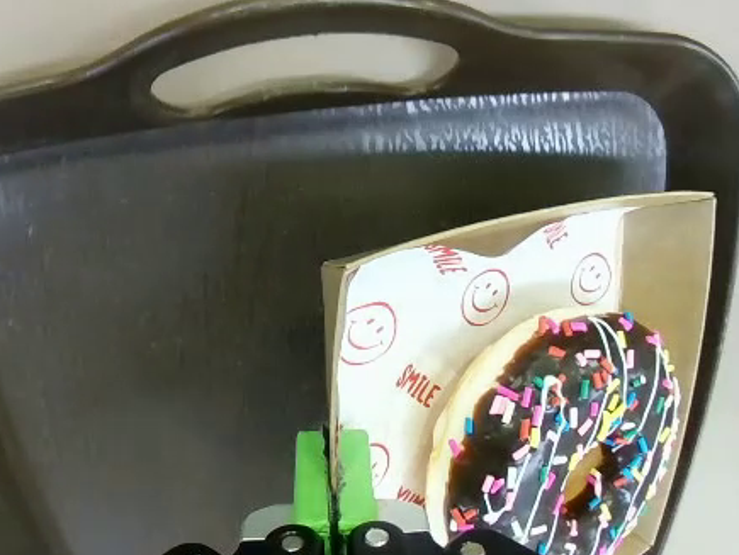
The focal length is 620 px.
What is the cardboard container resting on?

A dark tray

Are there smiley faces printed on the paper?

Yes, the white paper has red smiley faces printed on it.

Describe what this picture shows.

A gripper with green fingertips holds the edge of a cardboard container with a sprinkled, chocolate-iced donut on printed paper, over a dark tray with a handle.

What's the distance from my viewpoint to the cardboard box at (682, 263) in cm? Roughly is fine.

The camera is 18 cm from the cardboard box at (682, 263).

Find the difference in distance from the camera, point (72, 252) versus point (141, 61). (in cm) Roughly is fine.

Around 3 cm, I think.

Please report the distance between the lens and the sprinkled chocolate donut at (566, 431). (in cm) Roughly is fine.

The sprinkled chocolate donut at (566, 431) sits about 16 cm away.

